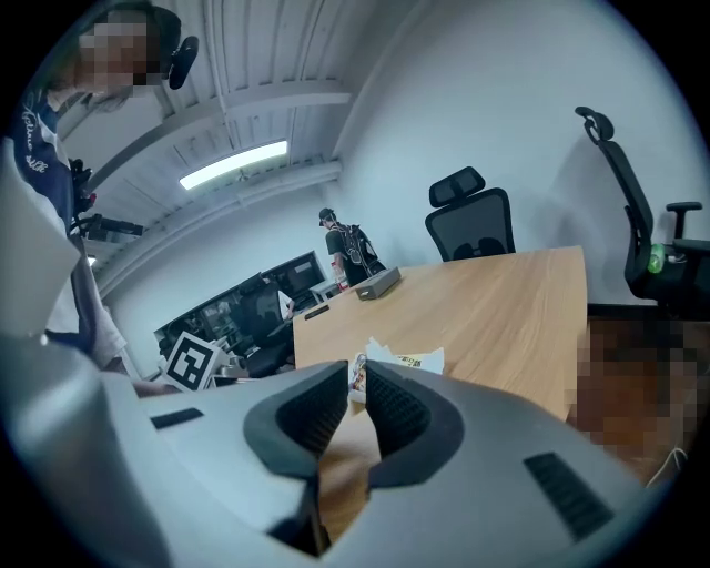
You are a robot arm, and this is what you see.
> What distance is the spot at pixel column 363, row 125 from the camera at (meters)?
It's roughly 1.665 m from the lens.
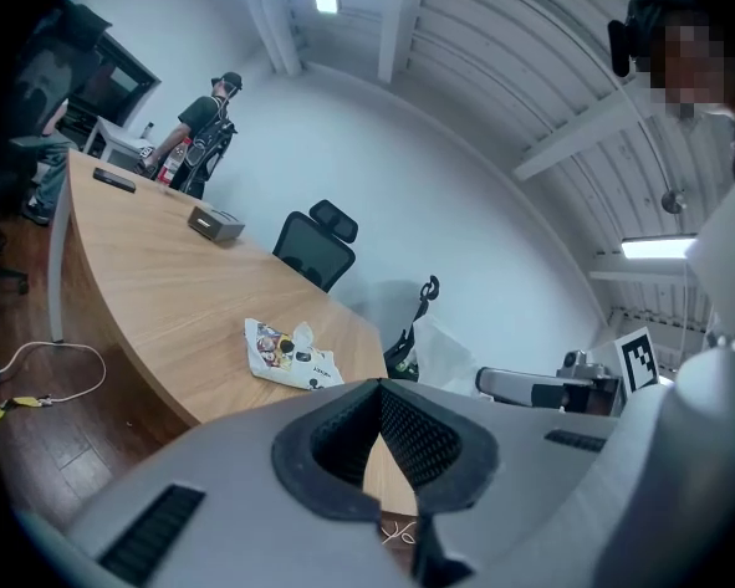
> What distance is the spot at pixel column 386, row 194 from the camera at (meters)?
It's roughly 1.616 m from the lens.
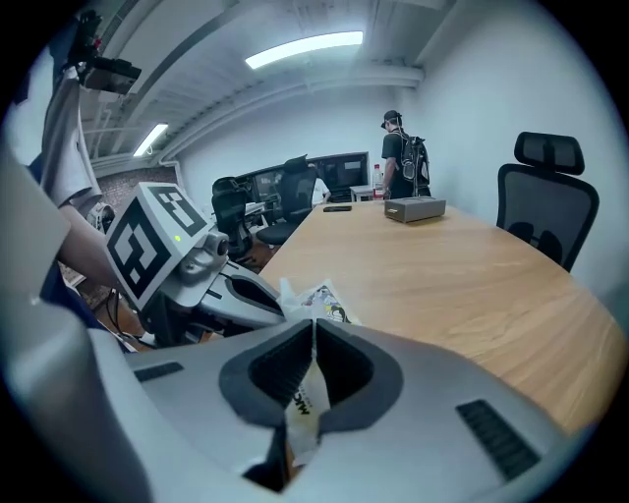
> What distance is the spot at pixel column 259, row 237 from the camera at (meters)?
It's roughly 1.452 m from the lens.
